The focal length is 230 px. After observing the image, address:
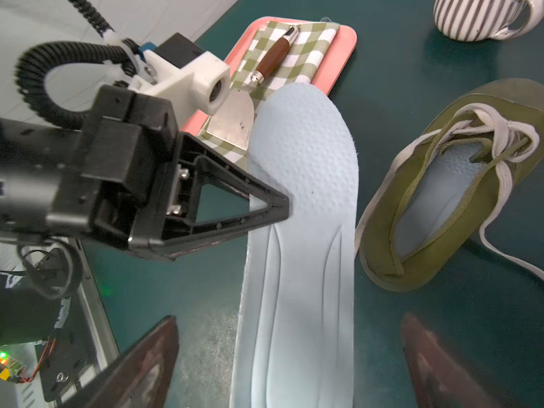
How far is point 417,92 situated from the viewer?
1.022 feet

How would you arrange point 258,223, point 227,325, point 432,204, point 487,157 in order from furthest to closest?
point 227,325 → point 432,204 → point 487,157 → point 258,223

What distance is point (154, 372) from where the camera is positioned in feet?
0.268

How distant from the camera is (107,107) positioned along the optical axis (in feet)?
0.362

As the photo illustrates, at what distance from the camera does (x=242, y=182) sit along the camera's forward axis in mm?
139

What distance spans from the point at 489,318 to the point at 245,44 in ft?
1.754

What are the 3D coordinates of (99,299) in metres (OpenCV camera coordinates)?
(-0.252, 0.130, 0.348)

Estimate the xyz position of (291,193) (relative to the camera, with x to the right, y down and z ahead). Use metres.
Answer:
(0.014, -0.006, 0.150)

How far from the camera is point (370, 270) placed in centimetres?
23.0

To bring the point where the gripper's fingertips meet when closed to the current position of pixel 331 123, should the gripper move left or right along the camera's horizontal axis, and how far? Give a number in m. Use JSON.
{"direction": "right", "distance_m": 0.036}

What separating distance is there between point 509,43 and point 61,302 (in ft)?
2.362

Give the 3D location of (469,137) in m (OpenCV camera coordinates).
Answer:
(0.191, -0.060, 0.212)

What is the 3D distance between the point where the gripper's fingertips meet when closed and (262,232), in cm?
6.1

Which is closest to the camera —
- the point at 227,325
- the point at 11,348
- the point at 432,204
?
the point at 432,204

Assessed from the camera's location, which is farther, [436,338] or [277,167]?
[277,167]

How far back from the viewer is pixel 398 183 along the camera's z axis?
23.5cm

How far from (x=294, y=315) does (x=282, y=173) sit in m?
0.081

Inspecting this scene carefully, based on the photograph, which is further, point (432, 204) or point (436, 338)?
point (432, 204)

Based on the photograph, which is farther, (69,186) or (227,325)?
(227,325)

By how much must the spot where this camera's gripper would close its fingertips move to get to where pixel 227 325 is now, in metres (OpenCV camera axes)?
(-0.057, 0.085, 0.181)

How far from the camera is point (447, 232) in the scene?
191 millimetres

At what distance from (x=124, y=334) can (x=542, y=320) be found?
0.459m

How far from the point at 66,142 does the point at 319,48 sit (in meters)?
0.379

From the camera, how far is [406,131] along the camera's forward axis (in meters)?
0.297

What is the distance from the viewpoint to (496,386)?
0.060 metres

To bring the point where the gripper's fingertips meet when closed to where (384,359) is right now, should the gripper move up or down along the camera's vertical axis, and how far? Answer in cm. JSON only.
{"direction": "down", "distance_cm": 9.2}

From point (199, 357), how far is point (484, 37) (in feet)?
1.729
